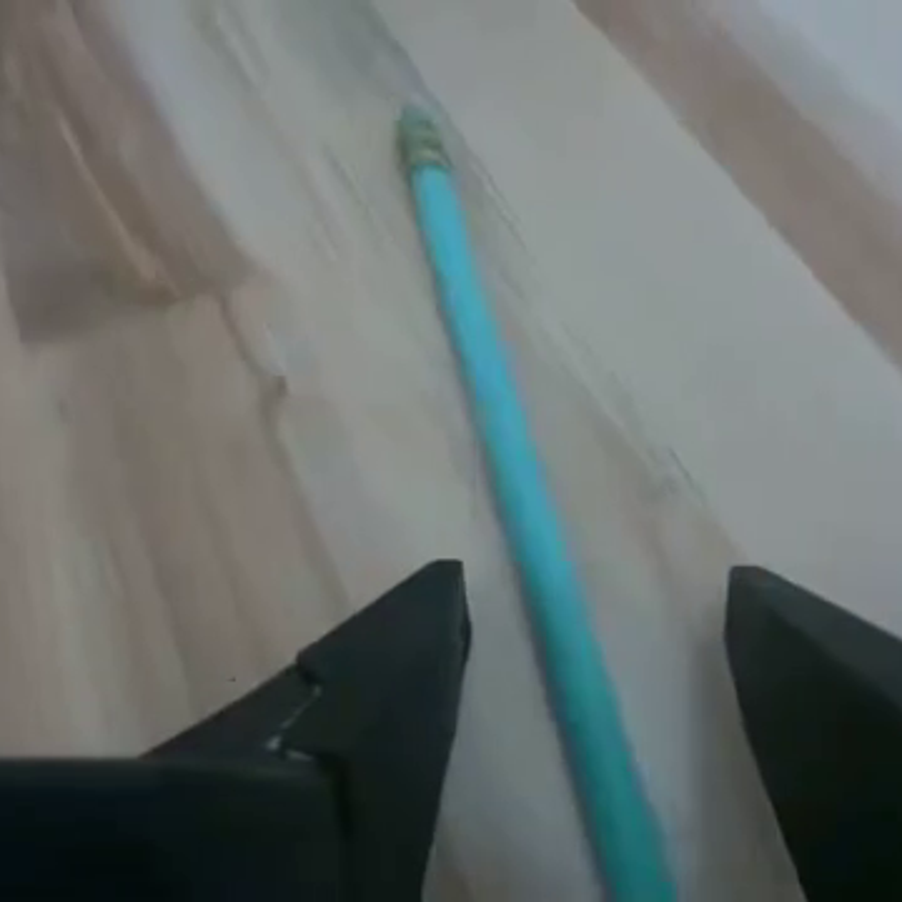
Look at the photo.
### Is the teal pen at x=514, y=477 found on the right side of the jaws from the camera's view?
No.

